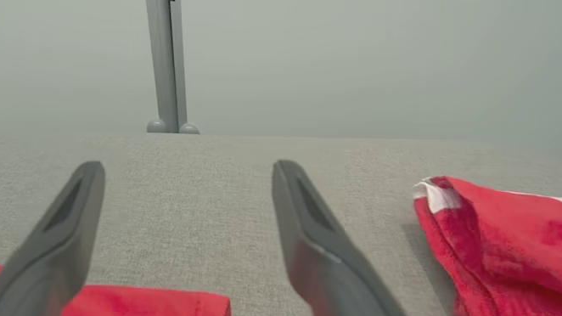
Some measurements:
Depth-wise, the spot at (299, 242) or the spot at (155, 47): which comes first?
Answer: spot at (299, 242)
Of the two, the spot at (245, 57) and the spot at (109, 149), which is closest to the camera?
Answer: spot at (109, 149)
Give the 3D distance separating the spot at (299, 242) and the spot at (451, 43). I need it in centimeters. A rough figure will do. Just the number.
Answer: 70
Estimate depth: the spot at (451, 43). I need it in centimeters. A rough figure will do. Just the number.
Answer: 71
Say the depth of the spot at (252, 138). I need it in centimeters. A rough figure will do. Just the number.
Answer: 48
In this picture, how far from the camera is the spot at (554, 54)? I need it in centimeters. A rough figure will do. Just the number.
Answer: 72
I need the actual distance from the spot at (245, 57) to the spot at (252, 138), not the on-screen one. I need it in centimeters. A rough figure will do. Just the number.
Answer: 29
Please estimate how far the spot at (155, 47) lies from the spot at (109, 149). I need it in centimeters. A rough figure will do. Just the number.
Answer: 36
